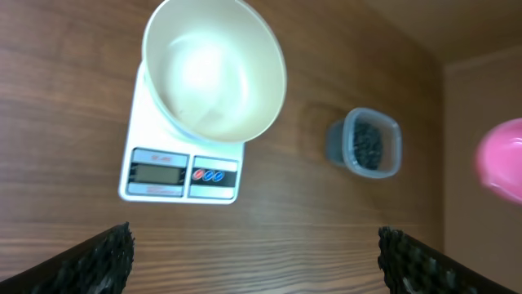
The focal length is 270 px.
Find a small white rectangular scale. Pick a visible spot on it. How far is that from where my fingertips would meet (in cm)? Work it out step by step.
Where the fingertips would meet: pixel (258, 241), depth ≈ 9.5 cm
Small white rectangular scale: pixel (180, 168), depth ≈ 33.3 cm
Ahead = object depth − fingertip depth = 33.3 − 9.5 = 23.8 cm
Right of the fingertips ≈ -10.1 cm
Down from the fingertips ≈ -0.7 cm
Straight-line distance = √(ahead² + right² + down²) = √(23.8² + (-10.1)² + (-0.7)²) = 25.9 cm
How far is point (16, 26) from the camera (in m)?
0.269
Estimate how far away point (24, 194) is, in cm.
26.4
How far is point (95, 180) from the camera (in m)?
0.299
